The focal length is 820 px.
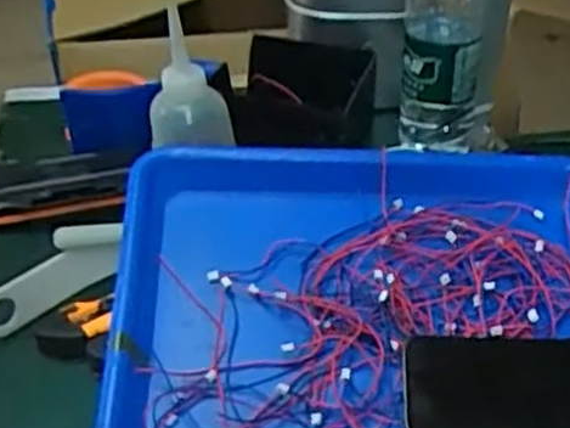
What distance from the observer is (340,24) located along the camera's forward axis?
723 mm

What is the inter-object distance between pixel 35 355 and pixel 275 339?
0.15m

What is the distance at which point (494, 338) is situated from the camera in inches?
19.76

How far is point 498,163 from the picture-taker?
587mm

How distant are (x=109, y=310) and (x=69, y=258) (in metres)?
0.05

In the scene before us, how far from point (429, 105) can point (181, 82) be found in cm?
20.7

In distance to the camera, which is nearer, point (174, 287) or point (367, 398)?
point (367, 398)

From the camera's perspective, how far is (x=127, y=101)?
0.68 meters

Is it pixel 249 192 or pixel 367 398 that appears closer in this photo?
pixel 367 398

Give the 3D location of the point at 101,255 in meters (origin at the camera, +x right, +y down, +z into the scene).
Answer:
(-0.122, 0.030, 0.589)

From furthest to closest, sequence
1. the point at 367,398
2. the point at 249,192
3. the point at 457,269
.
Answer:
the point at 249,192 > the point at 457,269 > the point at 367,398

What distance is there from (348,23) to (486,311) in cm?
31.2

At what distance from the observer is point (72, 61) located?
3.140ft

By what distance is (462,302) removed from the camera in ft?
1.71

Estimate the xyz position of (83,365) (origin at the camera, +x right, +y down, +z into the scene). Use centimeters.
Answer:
(-12.3, 9.5, 53.6)

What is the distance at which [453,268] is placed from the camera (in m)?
0.54

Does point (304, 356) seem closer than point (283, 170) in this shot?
Yes

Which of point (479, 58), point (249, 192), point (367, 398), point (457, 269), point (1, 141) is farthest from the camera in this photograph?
point (1, 141)

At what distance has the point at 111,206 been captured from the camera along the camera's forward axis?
641 mm

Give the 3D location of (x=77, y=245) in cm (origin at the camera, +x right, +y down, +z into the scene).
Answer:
(-13.6, 2.2, 58.4)

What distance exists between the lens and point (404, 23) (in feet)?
2.32

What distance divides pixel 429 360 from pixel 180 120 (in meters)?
0.25

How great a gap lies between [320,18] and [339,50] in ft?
0.14
